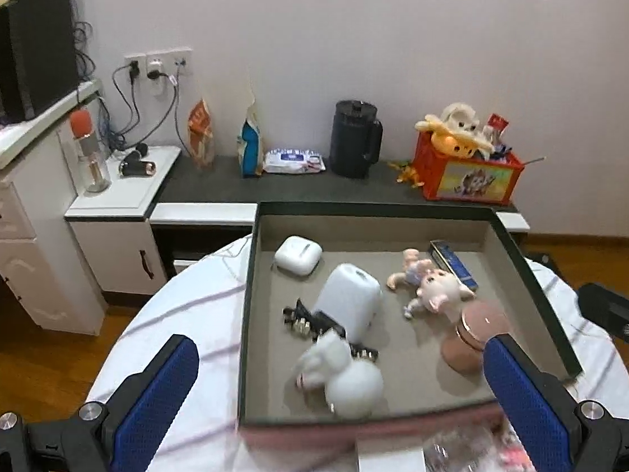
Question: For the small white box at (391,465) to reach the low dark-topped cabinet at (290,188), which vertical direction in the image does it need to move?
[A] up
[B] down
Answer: A

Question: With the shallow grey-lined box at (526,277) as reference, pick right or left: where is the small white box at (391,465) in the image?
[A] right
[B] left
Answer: B

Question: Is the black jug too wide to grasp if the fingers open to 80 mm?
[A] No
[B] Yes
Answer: B

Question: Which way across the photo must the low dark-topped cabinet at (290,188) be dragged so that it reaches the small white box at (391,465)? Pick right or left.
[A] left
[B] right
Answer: B

